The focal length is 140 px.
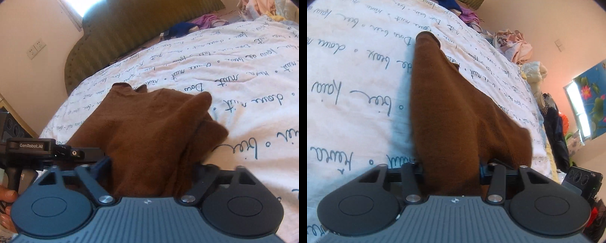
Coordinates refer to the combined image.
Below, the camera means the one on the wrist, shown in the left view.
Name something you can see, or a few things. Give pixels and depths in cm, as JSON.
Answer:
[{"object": "green headboard", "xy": [115, 37], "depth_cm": 93.1}]

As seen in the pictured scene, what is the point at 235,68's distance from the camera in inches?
8.08

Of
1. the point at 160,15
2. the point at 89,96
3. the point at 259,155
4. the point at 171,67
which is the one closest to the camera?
the point at 259,155

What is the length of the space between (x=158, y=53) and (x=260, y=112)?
14.40 inches

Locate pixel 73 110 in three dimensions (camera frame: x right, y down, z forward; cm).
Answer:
(-28.7, -5.9, 47.9)

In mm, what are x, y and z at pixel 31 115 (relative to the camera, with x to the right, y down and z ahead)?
(-988, -89, 869)

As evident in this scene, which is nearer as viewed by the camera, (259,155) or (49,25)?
(259,155)

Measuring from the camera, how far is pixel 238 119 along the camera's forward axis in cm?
14.4

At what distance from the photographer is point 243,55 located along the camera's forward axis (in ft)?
0.705

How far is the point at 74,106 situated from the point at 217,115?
1.684ft

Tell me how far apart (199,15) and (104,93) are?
4.858 feet

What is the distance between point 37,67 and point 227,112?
4.079ft

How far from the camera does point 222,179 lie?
0.072 m

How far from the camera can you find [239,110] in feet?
0.493

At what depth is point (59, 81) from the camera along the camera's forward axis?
91.3 cm

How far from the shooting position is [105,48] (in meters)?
0.936

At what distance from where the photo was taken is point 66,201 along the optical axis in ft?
0.164

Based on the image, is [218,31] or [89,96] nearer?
[218,31]
